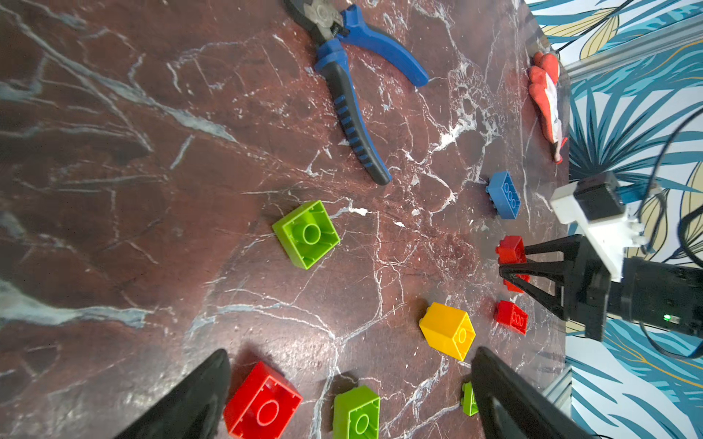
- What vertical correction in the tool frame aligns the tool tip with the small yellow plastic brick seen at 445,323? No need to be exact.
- 11cm down
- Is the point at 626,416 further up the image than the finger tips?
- Nope
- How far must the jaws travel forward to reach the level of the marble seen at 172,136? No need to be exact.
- 8cm
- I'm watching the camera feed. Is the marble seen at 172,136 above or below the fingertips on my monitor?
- Above
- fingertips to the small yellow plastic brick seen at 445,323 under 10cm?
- Nope
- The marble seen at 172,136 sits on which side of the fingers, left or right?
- Left
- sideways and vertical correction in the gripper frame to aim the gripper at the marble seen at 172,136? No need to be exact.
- 10cm left / 6cm up
